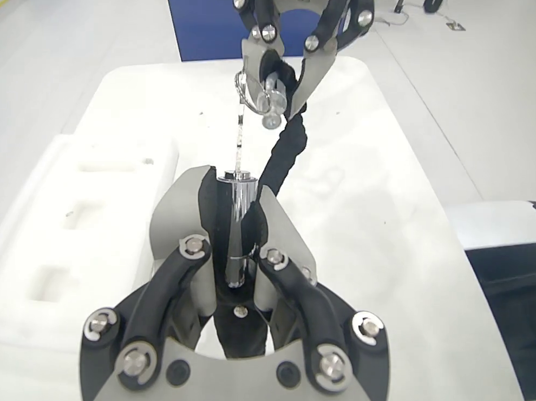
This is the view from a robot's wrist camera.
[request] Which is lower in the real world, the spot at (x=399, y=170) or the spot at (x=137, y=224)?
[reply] The spot at (x=399, y=170)
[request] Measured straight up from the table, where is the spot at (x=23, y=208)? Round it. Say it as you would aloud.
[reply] Three centimetres
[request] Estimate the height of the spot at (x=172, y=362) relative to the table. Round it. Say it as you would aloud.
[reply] Twenty-four centimetres
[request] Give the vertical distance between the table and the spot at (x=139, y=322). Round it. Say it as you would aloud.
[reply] Twenty-four centimetres
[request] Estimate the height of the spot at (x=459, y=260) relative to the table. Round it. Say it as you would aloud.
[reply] Zero centimetres
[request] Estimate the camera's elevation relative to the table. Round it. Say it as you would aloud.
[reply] Thirty-one centimetres
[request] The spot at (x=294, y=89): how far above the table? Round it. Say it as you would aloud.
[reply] Twenty-one centimetres
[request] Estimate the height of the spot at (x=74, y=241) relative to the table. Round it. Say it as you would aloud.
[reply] Three centimetres
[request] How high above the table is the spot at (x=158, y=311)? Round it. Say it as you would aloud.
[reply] Twenty-three centimetres
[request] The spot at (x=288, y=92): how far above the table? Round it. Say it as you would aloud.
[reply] Twenty-one centimetres
